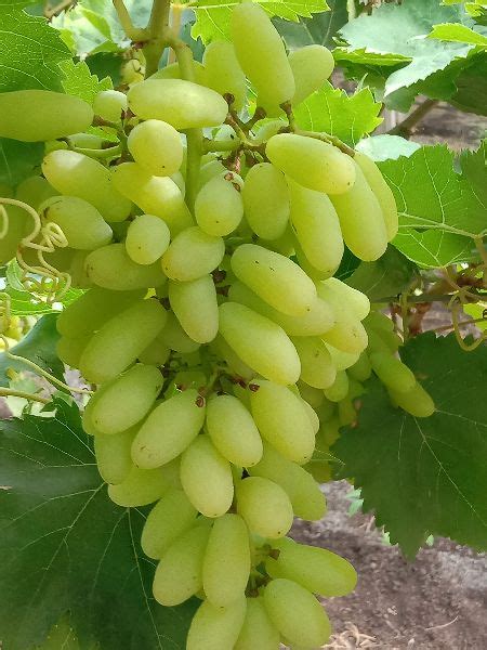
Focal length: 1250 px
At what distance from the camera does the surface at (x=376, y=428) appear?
519 mm.
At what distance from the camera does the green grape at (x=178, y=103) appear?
362 mm.
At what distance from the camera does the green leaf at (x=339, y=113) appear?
507 mm.
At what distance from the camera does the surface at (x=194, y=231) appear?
373 mm.
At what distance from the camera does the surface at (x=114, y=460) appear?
386 mm.
